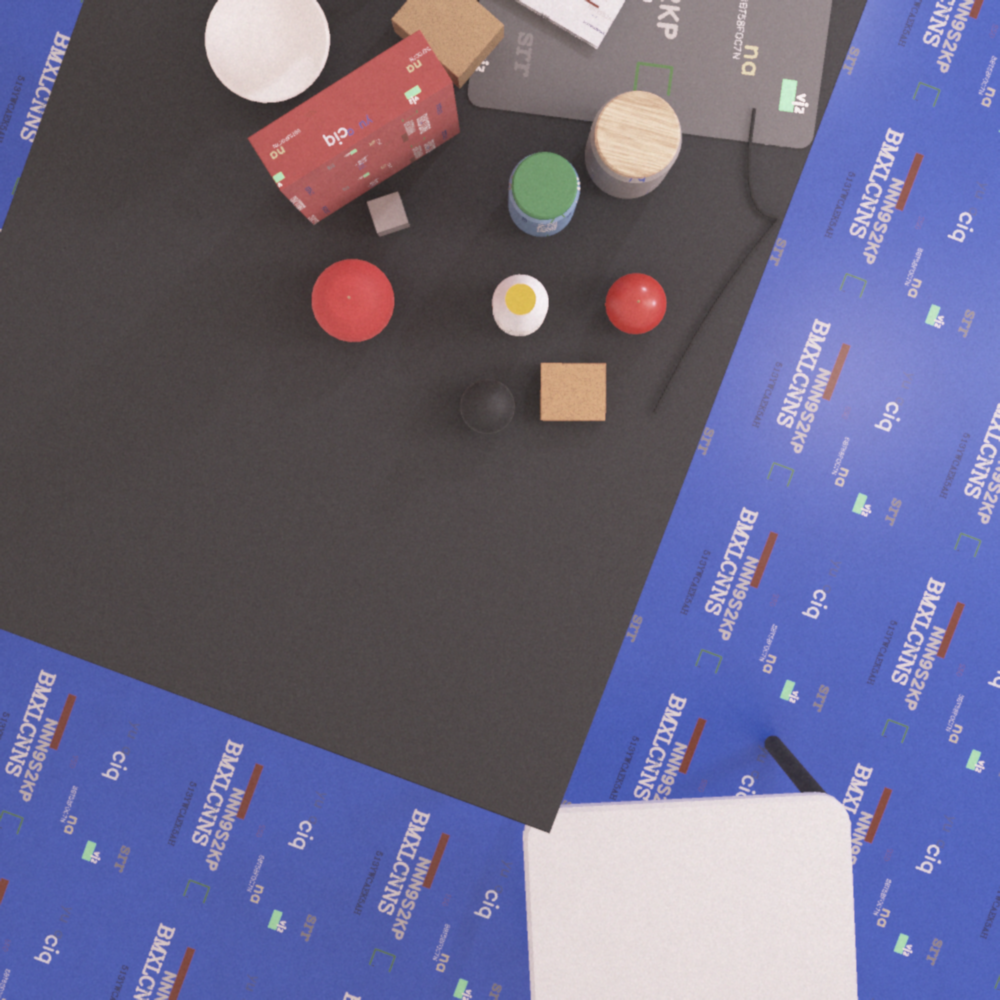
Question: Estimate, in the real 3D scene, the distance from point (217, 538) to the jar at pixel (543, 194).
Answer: 1.6 feet

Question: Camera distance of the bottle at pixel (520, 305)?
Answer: 5.2 feet

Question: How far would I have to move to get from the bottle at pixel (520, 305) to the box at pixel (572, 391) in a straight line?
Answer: 0.5 feet

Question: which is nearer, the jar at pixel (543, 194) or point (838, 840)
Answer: the jar at pixel (543, 194)

